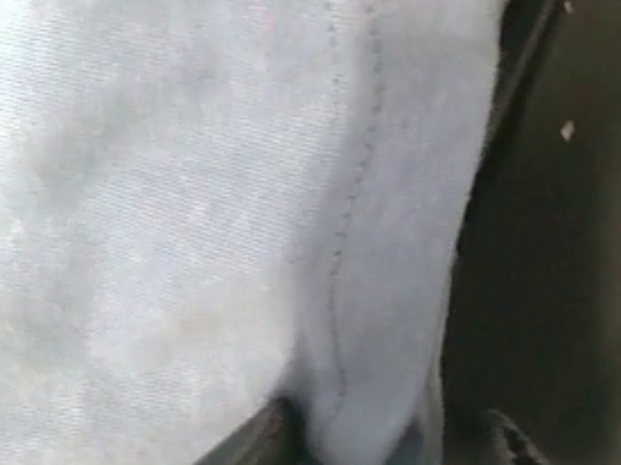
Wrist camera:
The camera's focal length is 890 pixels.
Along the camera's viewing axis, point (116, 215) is 14.6 centimeters out.
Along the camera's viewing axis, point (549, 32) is 13.5 centimeters out.
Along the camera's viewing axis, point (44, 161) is 14.6 centimeters out.
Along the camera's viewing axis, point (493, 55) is 13.3 centimeters out.
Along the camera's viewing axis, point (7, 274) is 15.0 centimeters out.
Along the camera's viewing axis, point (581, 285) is 14.0 centimeters out.
